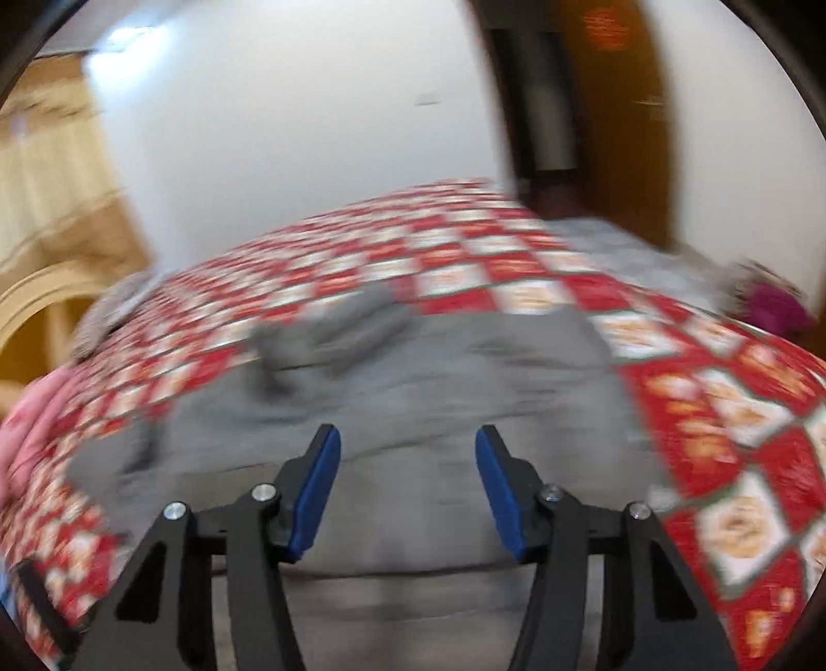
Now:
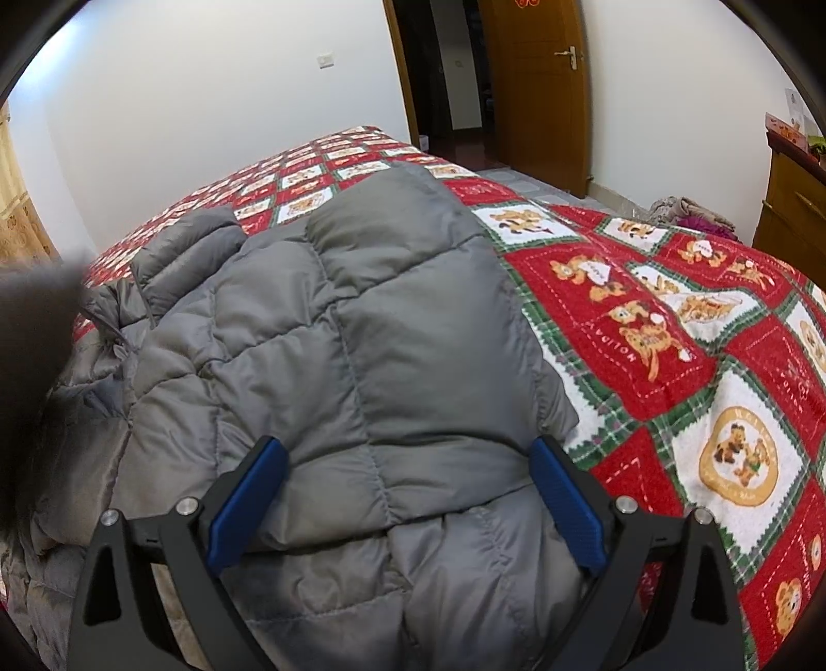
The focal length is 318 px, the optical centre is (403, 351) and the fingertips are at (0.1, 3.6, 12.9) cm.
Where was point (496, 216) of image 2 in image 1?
[611, 325]
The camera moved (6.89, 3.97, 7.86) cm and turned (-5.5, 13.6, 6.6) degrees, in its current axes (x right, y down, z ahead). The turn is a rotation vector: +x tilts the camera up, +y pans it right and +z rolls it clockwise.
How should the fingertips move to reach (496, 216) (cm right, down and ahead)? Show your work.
In image 1: (611, 325)
Lens distortion: too large to triangulate
Depth ≈ 25.6 cm
Right of the camera ≈ 8.3 cm
Down from the camera ≈ -12.1 cm
From the fingertips = (right, down, depth) - fingertips = (8.3, -12.1, 25.6) - (0.1, 3.6, 12.9) = (8.2, -15.7, 12.7) cm
Would closing now pinch that exact spot? no
